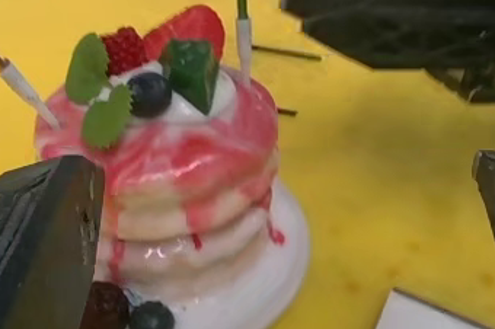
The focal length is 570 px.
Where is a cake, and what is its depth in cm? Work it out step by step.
Position in the image: (178, 128)
Edge pixels: (111, 34), (228, 283)
Span in pixels = sqrt((228 - 111)^2 + (283 - 34)^2) = 275 px
True span ≈ 8.9 cm
Distance from the camera = focal length * true span / span in pixels = 570 * 8.9 / 275 = 18.4 cm
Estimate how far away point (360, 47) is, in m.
0.208
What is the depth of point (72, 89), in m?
0.180
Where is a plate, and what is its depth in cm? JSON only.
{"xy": [216, 322], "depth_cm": 18.0}
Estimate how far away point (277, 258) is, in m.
0.204
